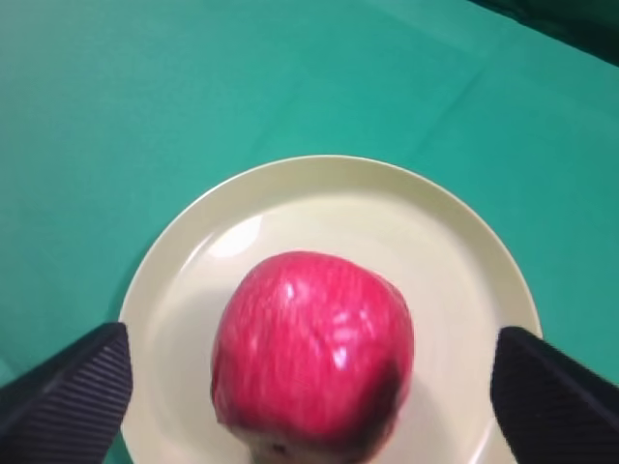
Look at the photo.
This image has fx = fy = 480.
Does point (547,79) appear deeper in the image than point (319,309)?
Yes
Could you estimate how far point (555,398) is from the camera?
9.2 cm
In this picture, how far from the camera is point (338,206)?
26.7 cm
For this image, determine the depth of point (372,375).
14.8 cm
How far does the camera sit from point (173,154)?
29.4 cm
